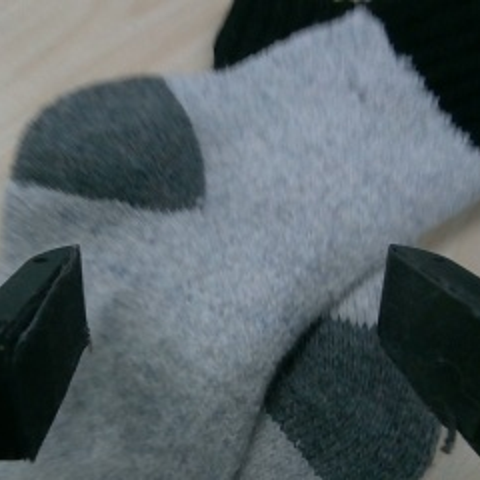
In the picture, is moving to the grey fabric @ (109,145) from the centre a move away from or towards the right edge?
Away from.
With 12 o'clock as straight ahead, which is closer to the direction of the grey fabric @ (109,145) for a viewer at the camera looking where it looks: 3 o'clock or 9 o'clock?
9 o'clock.
